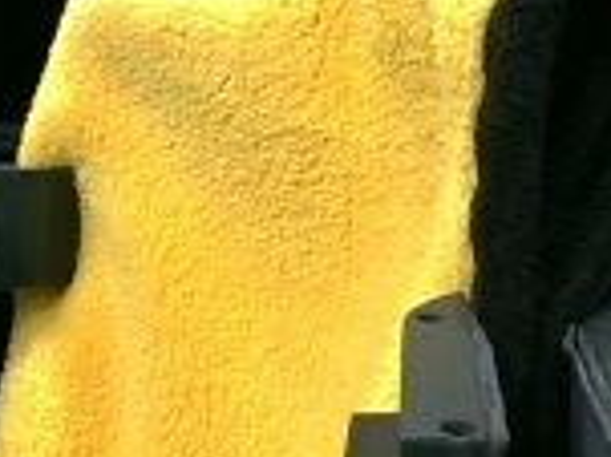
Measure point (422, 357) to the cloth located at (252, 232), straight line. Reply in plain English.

I'd say 7.1 cm.

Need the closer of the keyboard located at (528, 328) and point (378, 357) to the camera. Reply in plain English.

I can't spot any keyboard.

